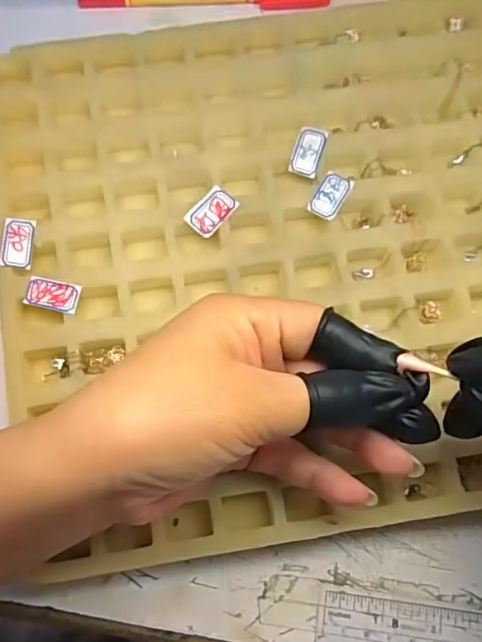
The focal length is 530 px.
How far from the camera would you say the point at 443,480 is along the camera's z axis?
0.754ft

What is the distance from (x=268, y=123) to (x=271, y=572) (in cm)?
21.7

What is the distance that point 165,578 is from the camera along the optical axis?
0.22 metres

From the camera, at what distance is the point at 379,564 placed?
22.6cm

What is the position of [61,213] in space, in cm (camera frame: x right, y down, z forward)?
(-8.6, -4.9, 26.3)

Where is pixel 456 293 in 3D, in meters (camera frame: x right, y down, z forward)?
(0.100, -0.010, 0.263)

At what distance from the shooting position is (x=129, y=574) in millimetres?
216

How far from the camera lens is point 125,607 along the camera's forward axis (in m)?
0.21

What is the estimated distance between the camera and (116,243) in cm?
26.0

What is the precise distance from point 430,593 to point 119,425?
0.537 feet

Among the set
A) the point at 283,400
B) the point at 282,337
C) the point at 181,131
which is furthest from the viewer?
the point at 181,131

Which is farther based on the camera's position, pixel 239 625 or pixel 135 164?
pixel 135 164

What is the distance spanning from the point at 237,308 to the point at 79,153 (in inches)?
5.58

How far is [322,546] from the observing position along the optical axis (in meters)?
0.23

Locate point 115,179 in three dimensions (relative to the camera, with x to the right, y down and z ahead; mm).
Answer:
(-62, -65, 273)

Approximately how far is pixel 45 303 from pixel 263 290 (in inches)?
4.02

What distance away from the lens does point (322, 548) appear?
0.23 m

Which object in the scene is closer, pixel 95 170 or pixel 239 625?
pixel 239 625

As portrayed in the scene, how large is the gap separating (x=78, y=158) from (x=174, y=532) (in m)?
0.19

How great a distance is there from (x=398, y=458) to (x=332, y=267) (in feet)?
0.33

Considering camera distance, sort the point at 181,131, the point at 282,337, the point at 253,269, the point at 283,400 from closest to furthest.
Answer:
the point at 283,400
the point at 282,337
the point at 253,269
the point at 181,131

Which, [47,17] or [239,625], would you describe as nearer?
[239,625]

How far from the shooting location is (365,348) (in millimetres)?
192
